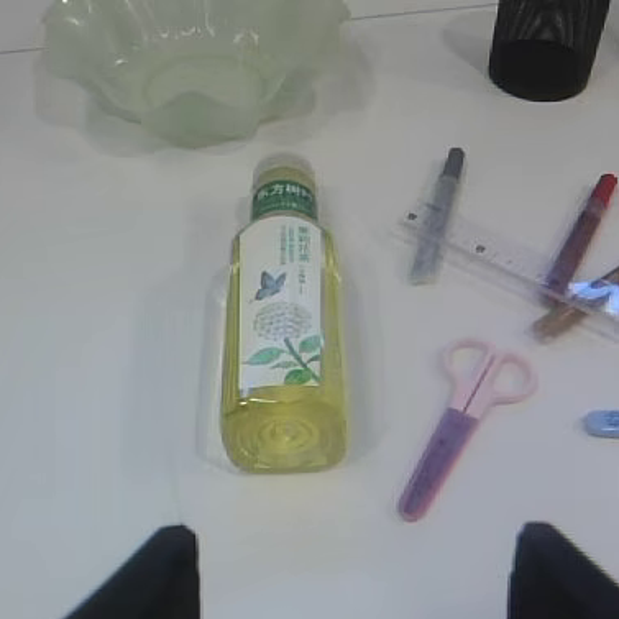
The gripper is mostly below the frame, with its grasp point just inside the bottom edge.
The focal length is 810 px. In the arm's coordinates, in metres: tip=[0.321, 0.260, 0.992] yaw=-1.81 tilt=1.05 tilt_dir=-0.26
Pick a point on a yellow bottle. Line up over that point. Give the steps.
Yellow bottle: pixel (281, 337)
Going straight down, the gripper lands: below the image
Gap right in the image ~ -0.025 m
Gap up in the image ~ 0.206 m
Image right, in the arm's axes = (cos(yaw), sin(yaw)) = (cos(-1.81), sin(-1.81)) = (-0.237, -0.972)
Image up, in the arm's axes = (-sin(yaw), cos(yaw)) = (0.972, -0.237)
Move = gap right * image right + gap up * image up = -0.025 * (-0.237, -0.972) + 0.206 * (0.972, -0.237) = (0.206, -0.025) m
Target = tip + move = (0.321, 0.260) + (0.206, -0.025) = (0.527, 0.235) m
Length of the move = sqrt(0.206**2 + (-0.025)**2) = 0.208 m
Lined up to begin with (within 0.02 m)? 0.208 >= 0.02, so no
